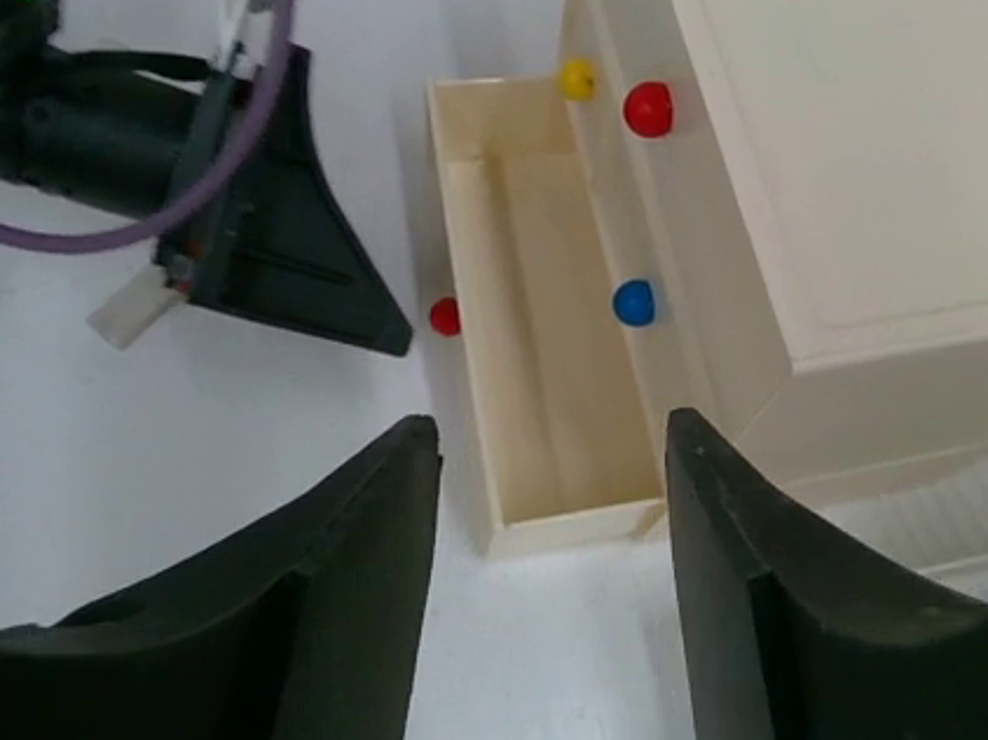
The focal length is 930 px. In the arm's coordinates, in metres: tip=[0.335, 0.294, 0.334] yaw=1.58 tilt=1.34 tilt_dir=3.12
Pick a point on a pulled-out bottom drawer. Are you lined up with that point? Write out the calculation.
Pulled-out bottom drawer: pixel (534, 331)
Going straight down, the gripper lands at: (474, 657)
Gap right in the image ~ 0.023 m
Gap up in the image ~ 0.163 m
Image right, in the arm's axes = (cos(yaw), sin(yaw)) = (cos(1.58), sin(1.58)) = (-0.009, 1.000)
Image up, in the arm's axes = (-sin(yaw), cos(yaw)) = (-1.000, -0.009)
Move = gap right * image right + gap up * image up = 0.023 * (-0.009, 1.000) + 0.163 * (-1.000, -0.009) = (-0.163, 0.022) m
New position = tip + move = (0.335, 0.294) + (-0.163, 0.022) = (0.172, 0.316) m
Distance to move = sqrt((-0.163)**2 + 0.022**2) = 0.164 m
Lined up (within 0.02 m)? 0.164 >= 0.02, so no
